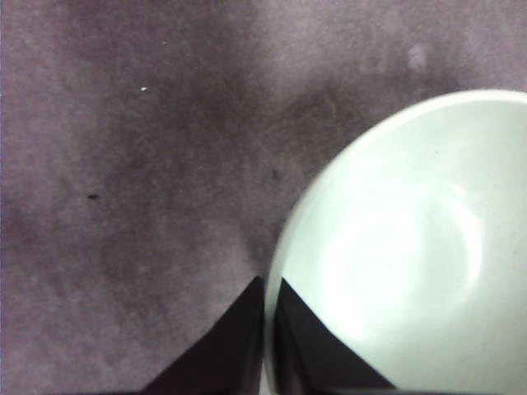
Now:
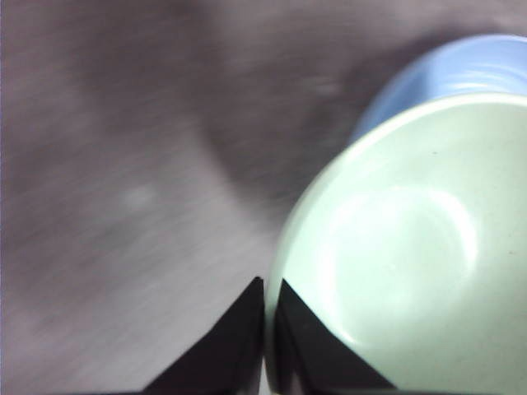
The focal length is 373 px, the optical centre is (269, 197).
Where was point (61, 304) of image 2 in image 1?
[294, 160]
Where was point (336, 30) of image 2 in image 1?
out of view
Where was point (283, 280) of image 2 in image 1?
on the gripper
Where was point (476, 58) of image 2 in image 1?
out of view
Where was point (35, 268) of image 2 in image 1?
[279, 105]
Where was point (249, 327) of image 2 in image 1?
on the gripper
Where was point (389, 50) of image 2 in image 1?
out of view
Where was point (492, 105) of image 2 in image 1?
moved
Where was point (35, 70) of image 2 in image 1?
out of view
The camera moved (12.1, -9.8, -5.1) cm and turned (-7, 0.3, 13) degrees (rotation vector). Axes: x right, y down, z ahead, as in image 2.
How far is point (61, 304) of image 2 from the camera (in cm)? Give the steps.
Same point in image 1: (294, 160)
Lens distortion: small
Corrected for the turn = (294, 160) rotated by (7, -0.3, -13) degrees = (278, 109)
Parallax in x = 278 - 61 = 217 px
Pixels from centre = 278 - 269 = 9 px
Depth = (focal length × move right - pixels from centre × move ahead) / parallax = (373 × 12.1 - 9 × (-5.1)) / 217 = (4513.3 - (-45.9)) / 217 = 4559.2 / 217 = 21.0 cm
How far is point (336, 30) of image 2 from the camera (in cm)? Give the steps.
Same point in image 1: out of view, so can't triangulate
Estimated depth ≈ 22.5 cm
